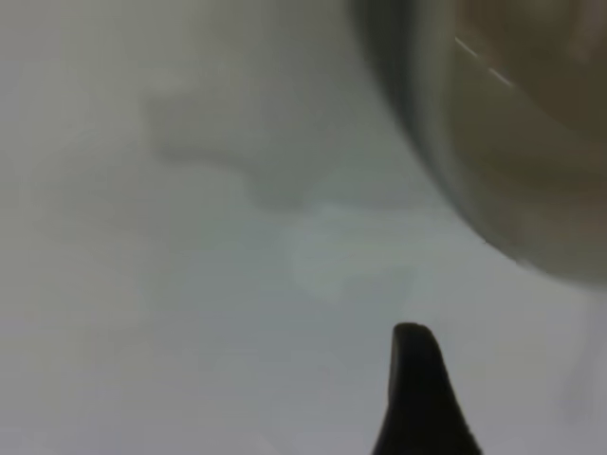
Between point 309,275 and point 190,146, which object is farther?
point 309,275

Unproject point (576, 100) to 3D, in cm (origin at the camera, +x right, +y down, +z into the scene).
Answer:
(9.2, -4.6, 20.2)

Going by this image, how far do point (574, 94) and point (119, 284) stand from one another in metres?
0.196

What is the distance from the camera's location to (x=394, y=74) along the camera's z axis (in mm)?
198

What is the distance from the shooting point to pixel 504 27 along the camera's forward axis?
0.189m

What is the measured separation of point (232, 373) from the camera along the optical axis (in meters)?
0.286

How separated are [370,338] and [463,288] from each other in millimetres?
49

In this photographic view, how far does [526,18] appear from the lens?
0.615ft

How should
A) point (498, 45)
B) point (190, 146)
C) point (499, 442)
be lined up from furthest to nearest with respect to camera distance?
point (499, 442) > point (190, 146) > point (498, 45)

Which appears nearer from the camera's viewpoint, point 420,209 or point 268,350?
point 420,209

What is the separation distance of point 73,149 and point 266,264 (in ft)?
0.286

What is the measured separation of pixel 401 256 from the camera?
23.9cm

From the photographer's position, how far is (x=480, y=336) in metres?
0.263

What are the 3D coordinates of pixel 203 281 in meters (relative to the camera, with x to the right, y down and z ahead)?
(-0.046, 0.020, 0.252)

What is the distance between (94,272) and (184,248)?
0.142 feet

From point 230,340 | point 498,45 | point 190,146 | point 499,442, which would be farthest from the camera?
point 499,442

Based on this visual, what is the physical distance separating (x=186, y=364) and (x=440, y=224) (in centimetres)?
14.2

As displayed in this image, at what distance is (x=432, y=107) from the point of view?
0.672 feet

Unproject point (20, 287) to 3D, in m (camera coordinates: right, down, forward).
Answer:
(-0.128, 0.024, 0.260)

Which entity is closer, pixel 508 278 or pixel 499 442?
pixel 508 278

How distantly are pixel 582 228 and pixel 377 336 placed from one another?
98mm

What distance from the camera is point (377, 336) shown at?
0.874 ft

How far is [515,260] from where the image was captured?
238 millimetres
